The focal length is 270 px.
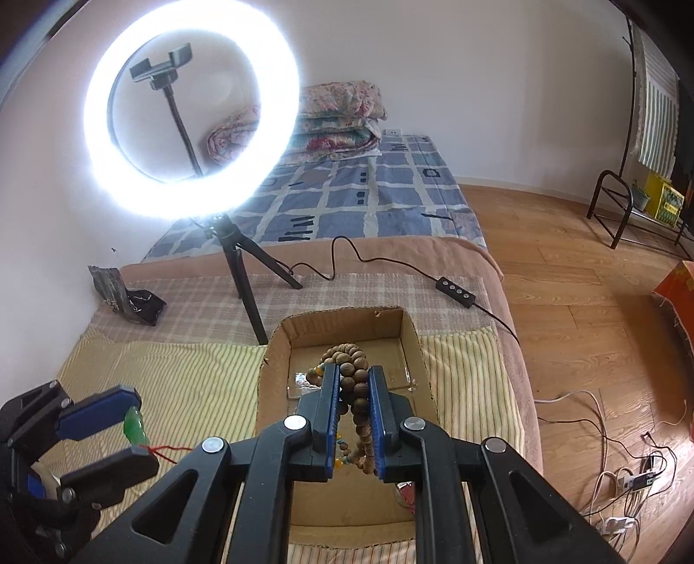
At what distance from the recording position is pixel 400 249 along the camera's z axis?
504 mm

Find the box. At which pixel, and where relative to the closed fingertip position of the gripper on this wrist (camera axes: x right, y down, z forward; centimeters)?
(338, 317), offset (-1.3, -1.7, 20.9)

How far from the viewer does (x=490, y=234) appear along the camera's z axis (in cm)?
105.6

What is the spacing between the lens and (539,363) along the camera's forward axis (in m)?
0.626

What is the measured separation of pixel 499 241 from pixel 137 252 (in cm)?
141.3

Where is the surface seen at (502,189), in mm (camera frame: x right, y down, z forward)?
(960, -697, 1357)

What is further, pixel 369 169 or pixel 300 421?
pixel 369 169

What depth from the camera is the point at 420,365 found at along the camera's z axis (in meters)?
0.282

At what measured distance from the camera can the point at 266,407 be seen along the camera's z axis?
10.59 inches

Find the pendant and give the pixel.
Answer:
(133, 425)

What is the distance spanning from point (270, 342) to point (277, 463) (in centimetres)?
26.2

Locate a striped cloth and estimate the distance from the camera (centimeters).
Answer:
(182, 382), 35.2 centimeters

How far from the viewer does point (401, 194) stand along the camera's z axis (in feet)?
2.325

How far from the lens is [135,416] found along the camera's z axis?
8.7cm

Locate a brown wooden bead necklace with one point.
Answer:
(347, 360)

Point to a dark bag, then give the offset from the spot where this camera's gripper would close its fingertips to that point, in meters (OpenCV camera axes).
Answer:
[126,295], offset (-0.430, -0.048, 0.254)

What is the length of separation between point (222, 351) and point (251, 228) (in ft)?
1.298

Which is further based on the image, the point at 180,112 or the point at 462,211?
the point at 180,112

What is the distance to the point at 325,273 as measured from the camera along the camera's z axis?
48.1 centimetres

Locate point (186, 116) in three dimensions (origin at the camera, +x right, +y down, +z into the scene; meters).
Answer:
(-0.676, -0.773, 0.758)

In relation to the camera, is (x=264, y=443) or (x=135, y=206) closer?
(x=264, y=443)

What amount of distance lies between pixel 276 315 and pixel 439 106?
1413mm
